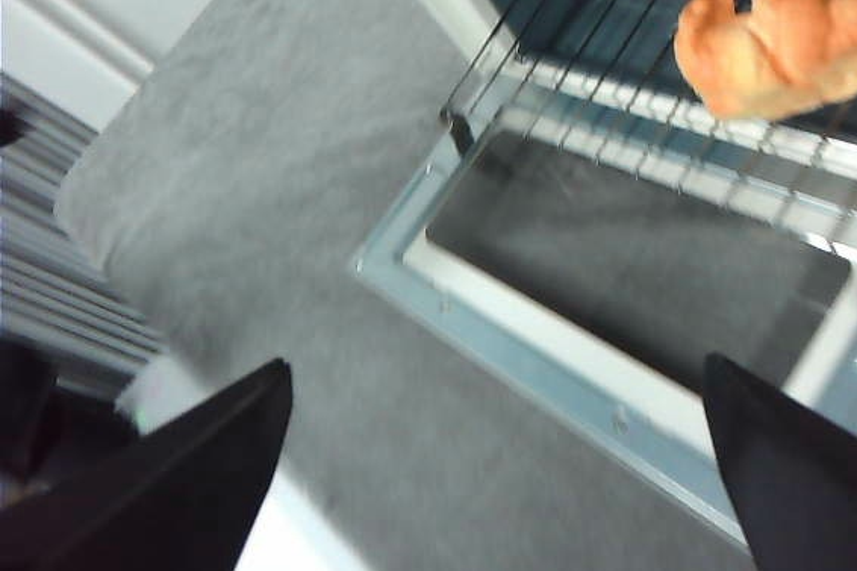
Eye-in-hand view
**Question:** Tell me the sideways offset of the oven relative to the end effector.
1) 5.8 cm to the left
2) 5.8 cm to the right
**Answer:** 2) 5.8 cm to the right

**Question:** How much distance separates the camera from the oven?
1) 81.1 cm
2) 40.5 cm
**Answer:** 2) 40.5 cm

